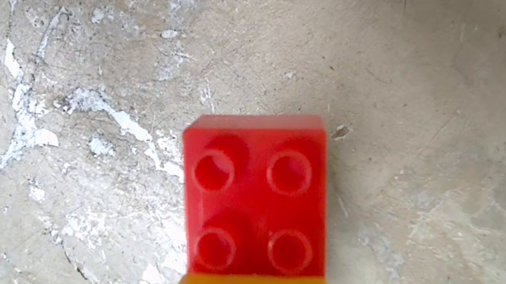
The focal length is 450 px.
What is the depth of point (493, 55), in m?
0.217
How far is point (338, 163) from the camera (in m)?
0.233
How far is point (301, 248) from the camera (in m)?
0.098
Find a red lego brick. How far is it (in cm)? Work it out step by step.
Position in the image: (255, 158)
Opposite edges: (186, 196), (325, 196)
Apparent span = 325 - 186 = 139 px
True span ≈ 3.1 cm
Depth = focal length × true span / apparent span = 450 × 3.1 / 139 = 10.0 cm
